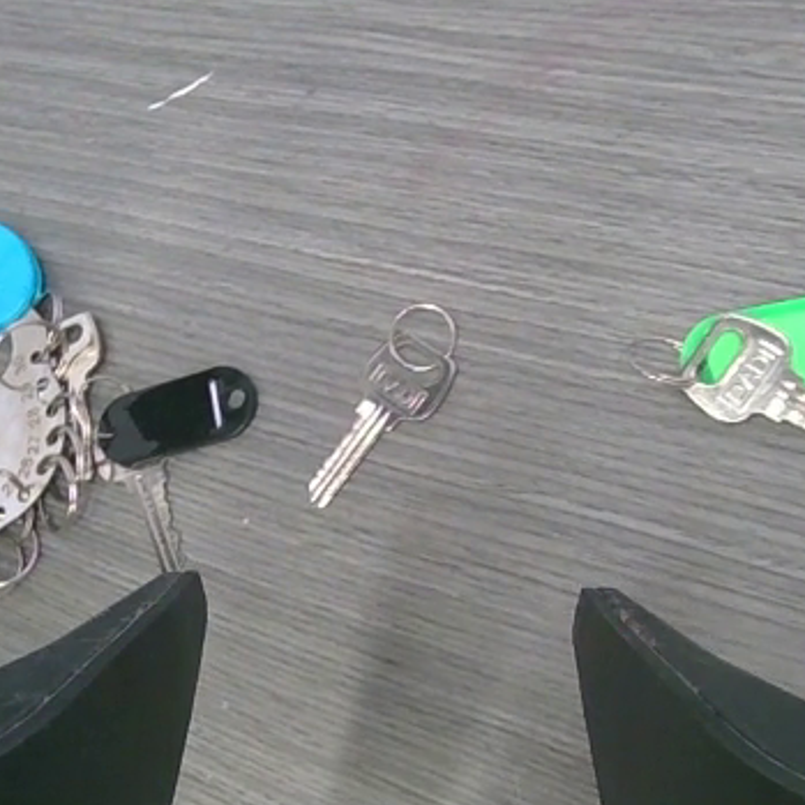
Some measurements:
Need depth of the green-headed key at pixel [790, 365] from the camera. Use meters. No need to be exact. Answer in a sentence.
The distance between the lens and the green-headed key at pixel [790, 365] is 0.21 meters.
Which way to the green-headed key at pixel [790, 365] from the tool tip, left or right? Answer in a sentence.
The lateral correction needed for the green-headed key at pixel [790, 365] is to the right.
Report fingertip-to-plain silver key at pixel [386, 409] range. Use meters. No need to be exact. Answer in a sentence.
Distance from the claw tips to the plain silver key at pixel [386, 409] is estimated at 0.10 meters.
